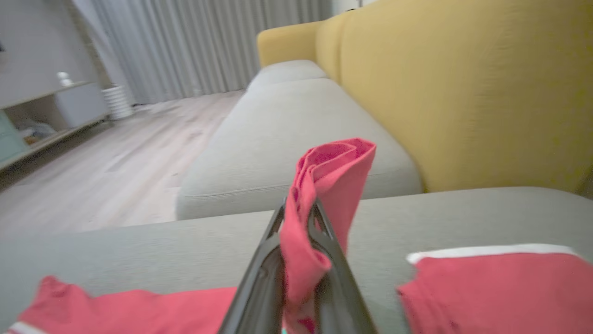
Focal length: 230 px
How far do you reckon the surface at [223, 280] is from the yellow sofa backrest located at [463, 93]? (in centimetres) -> roughly 46 cm
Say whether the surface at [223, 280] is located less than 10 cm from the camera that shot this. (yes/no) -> no
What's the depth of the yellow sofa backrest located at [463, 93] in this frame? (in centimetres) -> roughly 38 cm
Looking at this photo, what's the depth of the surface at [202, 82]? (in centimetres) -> roughly 324 cm
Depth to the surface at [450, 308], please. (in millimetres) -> roughly 158 mm
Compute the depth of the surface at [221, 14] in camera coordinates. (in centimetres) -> roughly 282 cm
